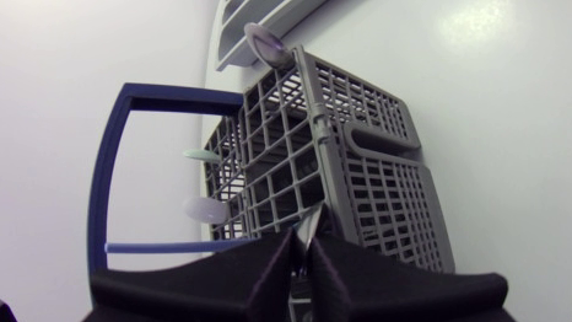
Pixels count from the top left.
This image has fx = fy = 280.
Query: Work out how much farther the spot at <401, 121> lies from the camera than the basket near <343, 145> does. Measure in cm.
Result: 6 centimetres
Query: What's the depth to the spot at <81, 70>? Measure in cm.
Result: 49 centimetres
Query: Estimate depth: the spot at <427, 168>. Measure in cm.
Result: 19 centimetres
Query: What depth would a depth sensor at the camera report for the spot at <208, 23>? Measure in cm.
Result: 74 centimetres
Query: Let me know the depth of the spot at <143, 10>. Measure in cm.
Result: 61 centimetres
